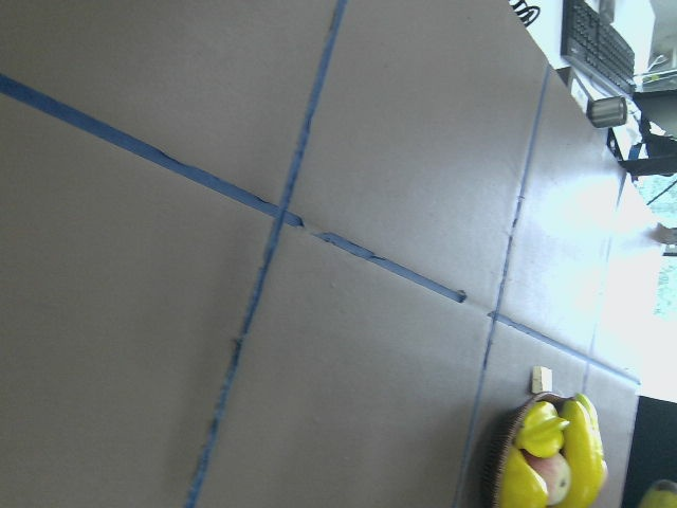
Q1. Distance of the surface at (x=245, y=97) from camera < 30 inches?
A1. yes

Q2. need distance the surface at (x=343, y=218) to the surface at (x=350, y=164)
A2. 2 inches

Q3. What's the depth of the surface at (x=403, y=310) in this frame?
A3. 20 inches

